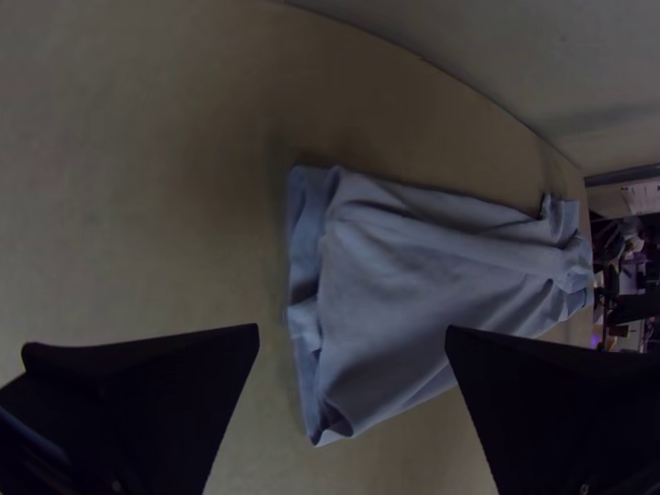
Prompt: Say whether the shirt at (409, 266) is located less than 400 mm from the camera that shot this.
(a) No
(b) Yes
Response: b

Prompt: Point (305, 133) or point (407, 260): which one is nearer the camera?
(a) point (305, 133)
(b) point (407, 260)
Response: a

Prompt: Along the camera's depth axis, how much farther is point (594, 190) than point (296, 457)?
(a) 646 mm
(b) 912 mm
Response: a

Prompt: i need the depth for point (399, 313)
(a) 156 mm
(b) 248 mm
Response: b

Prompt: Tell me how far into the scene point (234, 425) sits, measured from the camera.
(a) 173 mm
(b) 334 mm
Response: a

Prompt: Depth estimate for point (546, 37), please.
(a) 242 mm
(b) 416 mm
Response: a

